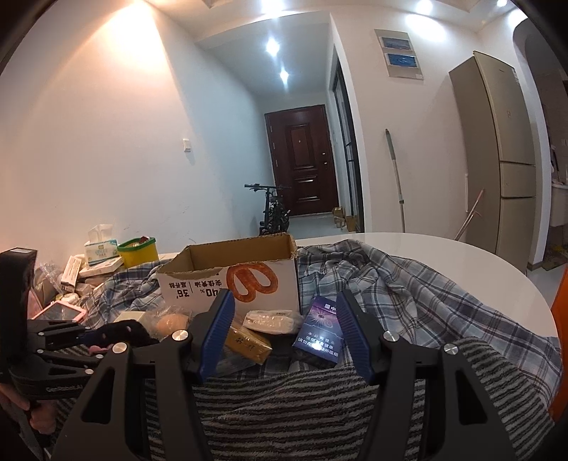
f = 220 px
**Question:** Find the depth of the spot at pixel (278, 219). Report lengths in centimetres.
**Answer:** 270.5cm.

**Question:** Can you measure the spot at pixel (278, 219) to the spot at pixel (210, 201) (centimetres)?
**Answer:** Estimated: 112.3cm.

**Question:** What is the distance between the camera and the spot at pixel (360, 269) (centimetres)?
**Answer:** Around 38.6cm.

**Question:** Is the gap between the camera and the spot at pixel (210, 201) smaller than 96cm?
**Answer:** No

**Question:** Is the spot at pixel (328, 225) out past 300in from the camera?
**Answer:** No

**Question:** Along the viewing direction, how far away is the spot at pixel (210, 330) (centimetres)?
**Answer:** Estimated at 8.1cm.

